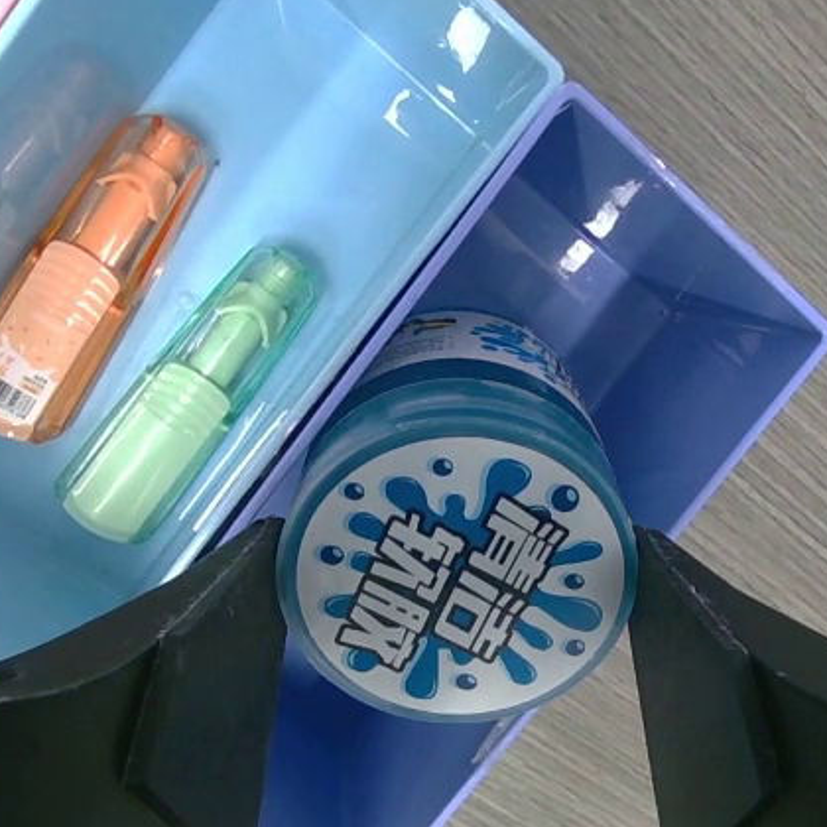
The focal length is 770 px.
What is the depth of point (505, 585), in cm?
12.9
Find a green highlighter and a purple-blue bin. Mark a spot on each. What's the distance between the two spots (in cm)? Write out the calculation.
Green highlighter: pixel (144, 457), depth ≈ 19.2 cm
Purple-blue bin: pixel (686, 345), depth ≈ 19.9 cm
Gap across the image ≈ 14.0 cm
Depth gap = 19.9 - 19.2 = 0.7 cm
Distance = √(gap across the image² + depth gap²) = √(14.0² + 0.7²) = 14.0 cm
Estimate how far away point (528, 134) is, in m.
0.13
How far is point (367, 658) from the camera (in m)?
0.13
